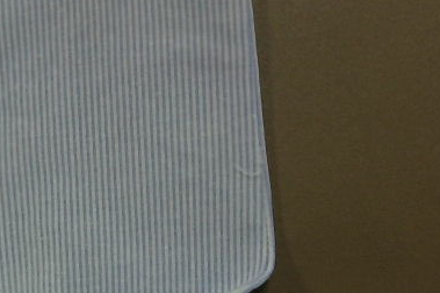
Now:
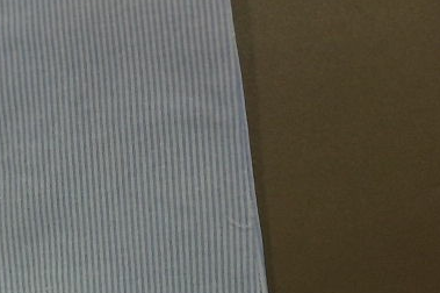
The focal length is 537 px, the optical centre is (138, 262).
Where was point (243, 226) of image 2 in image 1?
[250, 173]
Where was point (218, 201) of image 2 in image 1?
[225, 147]
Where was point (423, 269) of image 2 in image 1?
[439, 221]
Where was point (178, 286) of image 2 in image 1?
[181, 237]
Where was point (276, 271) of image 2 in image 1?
[285, 222]
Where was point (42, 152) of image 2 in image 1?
[39, 94]
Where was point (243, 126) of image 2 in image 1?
[253, 67]
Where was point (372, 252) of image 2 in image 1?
[385, 203]
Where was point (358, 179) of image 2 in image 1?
[373, 126]
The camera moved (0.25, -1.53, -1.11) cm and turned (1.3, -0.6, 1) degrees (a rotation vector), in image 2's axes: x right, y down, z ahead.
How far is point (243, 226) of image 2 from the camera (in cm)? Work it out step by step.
In image 1: (250, 173)
Lens distortion: small
Without the rotation = (250, 173) rotated by (-1.3, 0.6, -1) degrees = (254, 183)
Disparity in y = 183 - 226 = -43 px
Pixels from centre = 183 - 262 = -79 px
Depth = (focal length * move down - pixels from centre * move ahead) / disparity = (537 * (-1.53) - (-79) * (-1.11)) / (-43) = (-821.61 - 87.69) / (-43) = -909.3 / (-43) = 21.1 cm
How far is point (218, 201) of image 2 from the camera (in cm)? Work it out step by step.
In image 1: (225, 147)
Lens distortion: small
Without the rotation = (225, 147) rotated by (-1.3, 0.6, -1) degrees = (228, 158)
Disparity in y = 158 - 201 = -43 px
Pixels from centre = 158 - 262 = -104 px
Depth = (focal length * move down - pixels from centre * move ahead) / disparity = (537 * (-1.53) - (-104) * (-1.11)) / (-43) = (-821.61 - 115.44) / (-43) = -937.05 / (-43) = 21.8 cm
